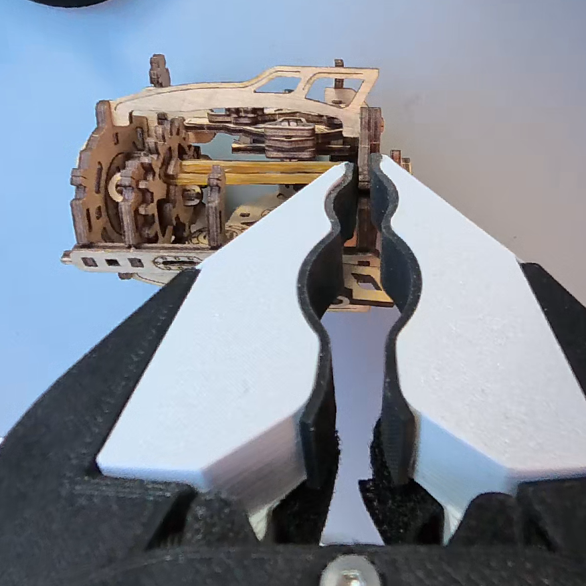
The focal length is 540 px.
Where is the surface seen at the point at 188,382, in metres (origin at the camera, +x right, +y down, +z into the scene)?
(-0.014, 0.012, 0.080)

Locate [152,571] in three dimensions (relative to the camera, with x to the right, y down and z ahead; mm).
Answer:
(-13, 26, 59)

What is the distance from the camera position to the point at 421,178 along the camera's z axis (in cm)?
20.4

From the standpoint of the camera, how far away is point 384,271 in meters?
0.107

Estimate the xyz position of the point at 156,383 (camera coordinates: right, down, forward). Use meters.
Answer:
(-0.018, 0.012, 0.081)

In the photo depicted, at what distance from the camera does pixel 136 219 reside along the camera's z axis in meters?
0.149

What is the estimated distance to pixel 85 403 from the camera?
80 mm

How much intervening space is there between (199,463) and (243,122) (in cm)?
10.6

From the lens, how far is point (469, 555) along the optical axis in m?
0.055

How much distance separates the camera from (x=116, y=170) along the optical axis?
0.155 metres

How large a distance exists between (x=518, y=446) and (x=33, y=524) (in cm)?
5.6

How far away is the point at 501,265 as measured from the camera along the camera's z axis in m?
0.092

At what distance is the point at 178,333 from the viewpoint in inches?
3.45

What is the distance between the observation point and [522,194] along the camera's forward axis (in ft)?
0.654
